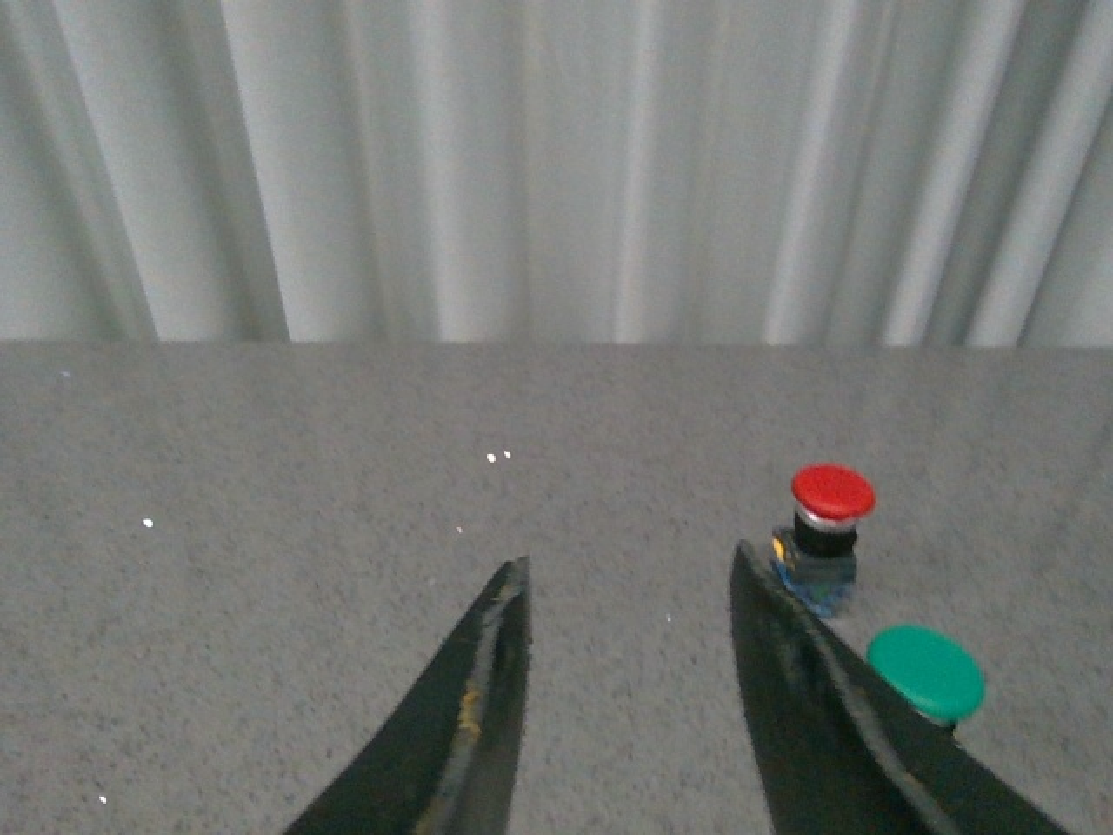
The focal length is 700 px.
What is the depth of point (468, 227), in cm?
60.0
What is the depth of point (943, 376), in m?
0.60
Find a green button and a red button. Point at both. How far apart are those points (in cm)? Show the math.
Green button: at (917, 660), depth ≈ 24.2 cm
Red button: at (832, 491), depth ≈ 32.9 cm
Difference in the image plane ≈ 5.2 cm
Depth difference = 32.9 - 24.2 = 8.7 cm
Straight-line distance = √(difference in the image plane² + depth difference²) = √(5.2² + 8.7²) = 10.1 cm
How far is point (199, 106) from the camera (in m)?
0.58
